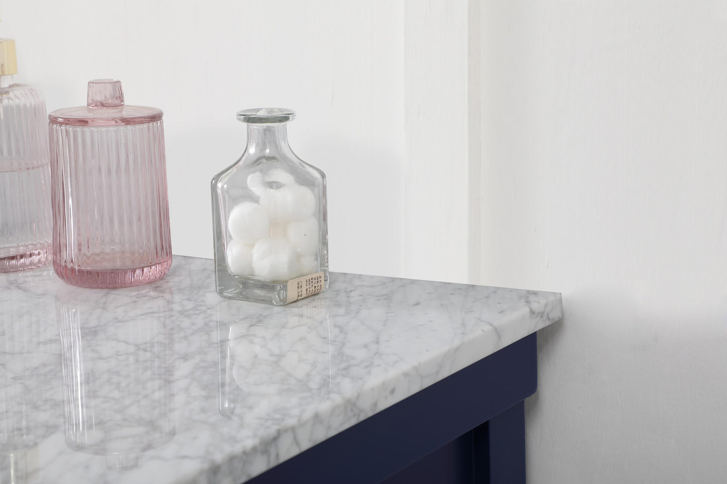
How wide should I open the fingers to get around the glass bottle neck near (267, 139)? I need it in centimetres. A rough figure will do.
3

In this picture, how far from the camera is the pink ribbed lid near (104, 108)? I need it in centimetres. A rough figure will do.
91

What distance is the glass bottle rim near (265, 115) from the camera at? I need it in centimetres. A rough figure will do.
84

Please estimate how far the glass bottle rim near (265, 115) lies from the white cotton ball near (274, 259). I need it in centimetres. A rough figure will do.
11

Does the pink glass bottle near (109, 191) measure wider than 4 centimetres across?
yes

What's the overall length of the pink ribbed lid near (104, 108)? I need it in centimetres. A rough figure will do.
9

